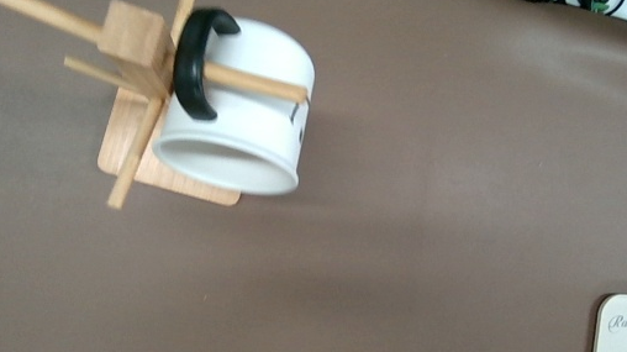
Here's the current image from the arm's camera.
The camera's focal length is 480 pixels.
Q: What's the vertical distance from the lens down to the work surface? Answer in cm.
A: about 58.6cm
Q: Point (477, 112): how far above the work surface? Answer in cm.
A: about 0.0cm
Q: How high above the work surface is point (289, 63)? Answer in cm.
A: about 29.6cm
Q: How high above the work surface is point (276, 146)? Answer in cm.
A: about 29.9cm
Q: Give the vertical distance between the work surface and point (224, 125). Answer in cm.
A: about 30.4cm
